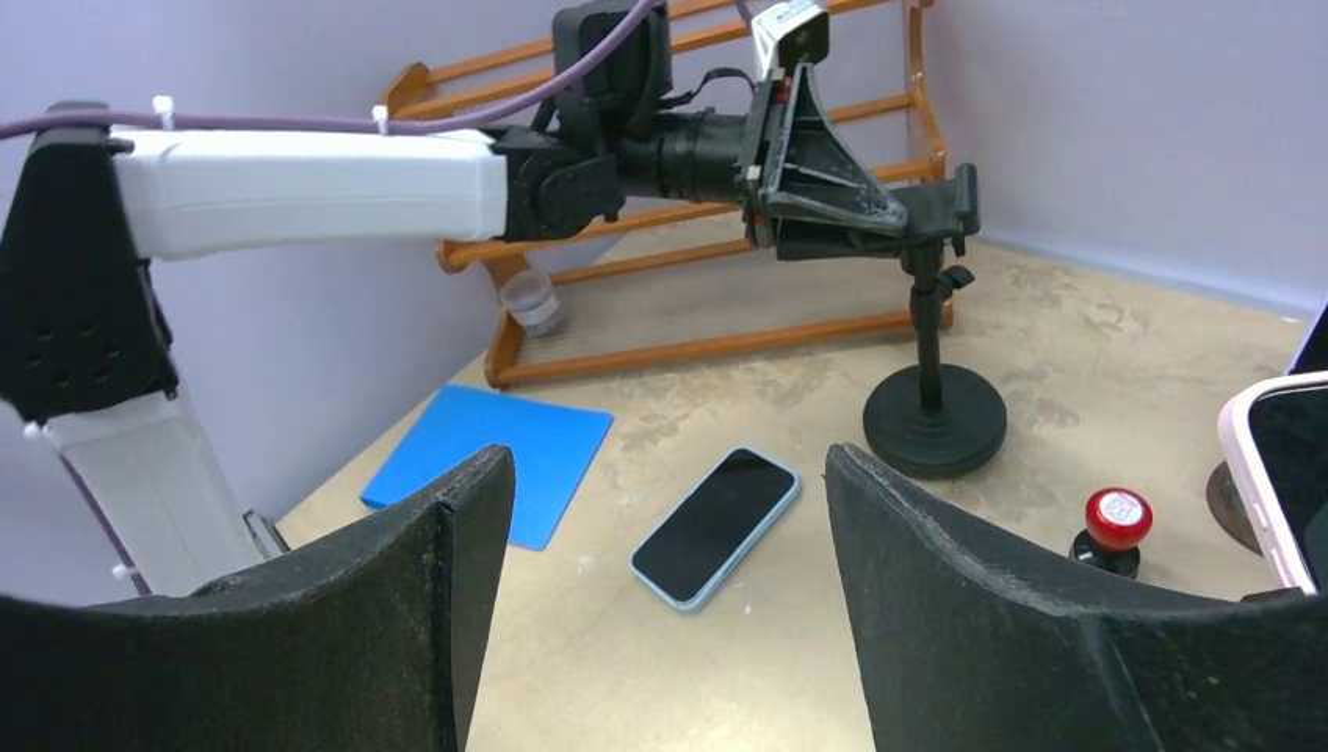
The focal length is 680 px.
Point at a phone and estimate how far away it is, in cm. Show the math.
Pixel: (711, 528)
Opposite edges: (656, 592), (770, 459)
Apparent span = sqrt((770 - 656)**2 + (592 - 459)**2) = 175 px
Actual span ~ 15.0 cm
Depth = focal length * actual span / apparent span = 680 * 15.0 / 175 = 58.3 cm
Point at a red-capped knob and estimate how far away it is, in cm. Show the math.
Pixel: (1118, 516)
Opposite edges: (1118, 488), (1118, 550)
Apparent span = 550 - 488 = 62 px
Actual span ~ 3.9 cm
Depth = focal length * actual span / apparent span = 680 * 3.9 / 62 = 42.8 cm
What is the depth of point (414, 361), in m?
0.81
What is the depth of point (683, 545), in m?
0.56
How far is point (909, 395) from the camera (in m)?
0.57
